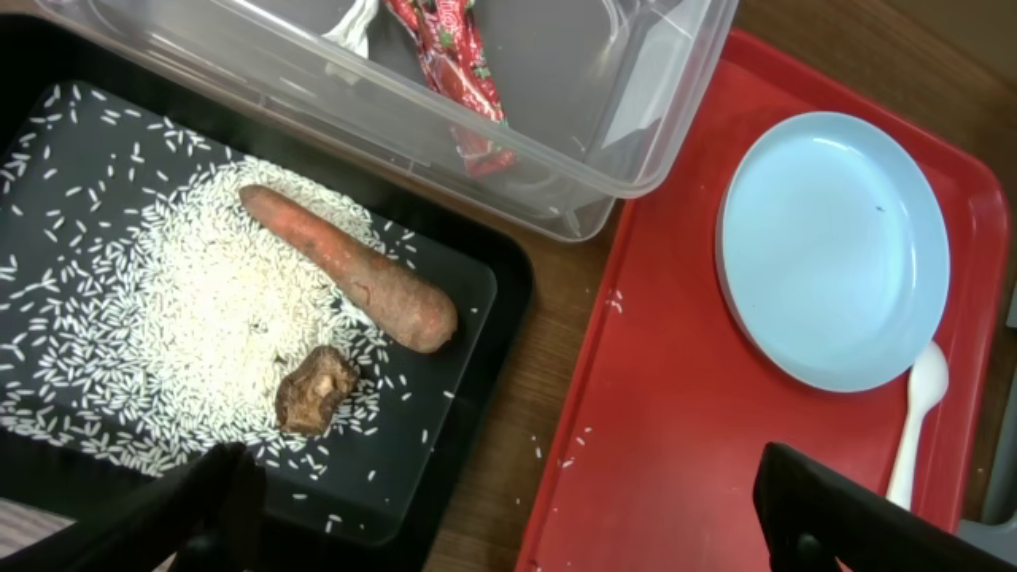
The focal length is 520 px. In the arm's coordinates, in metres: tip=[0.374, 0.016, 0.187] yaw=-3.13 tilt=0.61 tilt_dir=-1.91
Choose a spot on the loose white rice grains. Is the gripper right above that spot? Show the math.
Loose white rice grains: pixel (175, 302)
Spot straight below the gripper: (423, 384)
Gap right in the image ~ -0.125 m
Gap up in the image ~ 0.040 m
Image right, in the arm's axes = (cos(yaw), sin(yaw)) = (cos(-3.13), sin(-3.13)) = (-1.000, -0.012)
Image up, in the arm's axes = (-sin(yaw), cos(yaw)) = (0.012, -1.000)
Move = gap right * image right + gap up * image up = -0.125 * (-1.000, -0.012) + 0.040 * (0.012, -1.000) = (0.125, -0.038) m
Goal = tip + move = (0.374, 0.016) + (0.125, -0.038) = (0.499, -0.022) m
Length of the move = sqrt(0.125**2 + (-0.038)**2) = 0.131 m
Lined up (within 0.02 m)? 0.131 >= 0.02, so no
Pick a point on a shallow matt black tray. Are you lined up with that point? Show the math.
Shallow matt black tray: pixel (437, 421)
Spot straight below the gripper: (423, 384)
Gap right in the image ~ 0.009 m
Gap up in the image ~ -0.021 m
Image right, in the arm's axes = (cos(yaw), sin(yaw)) = (cos(-3.13), sin(-3.13)) = (-1.000, -0.012)
Image up, in the arm's axes = (-sin(yaw), cos(yaw)) = (0.012, -1.000)
Move = gap right * image right + gap up * image up = 0.009 * (-1.000, -0.012) + (-0.021) * (0.012, -1.000) = (-0.009, 0.021) m
Goal = tip + move = (0.374, 0.016) + (-0.009, 0.021) = (0.365, 0.037) m
Length of the move = sqrt((-0.009)**2 + 0.021**2) = 0.023 m
Lined up (within 0.02 m)? 0.023 >= 0.02, so no
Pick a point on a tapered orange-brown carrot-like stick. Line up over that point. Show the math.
Tapered orange-brown carrot-like stick: pixel (351, 272)
Spot straight below the gripper: (423, 384)
Gap right in the image ~ -0.038 m
Gap up in the image ~ 0.056 m
Image right, in the arm's axes = (cos(yaw), sin(yaw)) = (cos(-3.13), sin(-3.13)) = (-1.000, -0.012)
Image up, in the arm's axes = (-sin(yaw), cos(yaw)) = (0.012, -1.000)
Move = gap right * image right + gap up * image up = -0.038 * (-1.000, -0.012) + 0.056 * (0.012, -1.000) = (0.039, -0.056) m
Goal = tip + move = (0.374, 0.016) + (0.039, -0.056) = (0.413, -0.040) m
Length of the move = sqrt(0.039**2 + (-0.056)**2) = 0.068 m
Already lined up (within 0.02 m)? 0.068 >= 0.02, so no
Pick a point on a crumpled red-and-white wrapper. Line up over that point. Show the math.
Crumpled red-and-white wrapper: pixel (453, 72)
Spot straight below the gripper: (423, 384)
Gap right in the image ~ 0.010 m
Gap up in the image ~ 0.174 m
Image right, in the arm's axes = (cos(yaw), sin(yaw)) = (cos(-3.13), sin(-3.13)) = (-1.000, -0.012)
Image up, in the arm's axes = (-sin(yaw), cos(yaw)) = (0.012, -1.000)
Move = gap right * image right + gap up * image up = 0.010 * (-1.000, -0.012) + 0.174 * (0.012, -1.000) = (-0.008, -0.174) m
Goal = tip + move = (0.374, 0.016) + (-0.008, -0.174) = (0.366, -0.158) m
Length of the move = sqrt((-0.008)**2 + (-0.174)**2) = 0.174 m
Already lined up (within 0.02 m)? 0.174 >= 0.02, so no
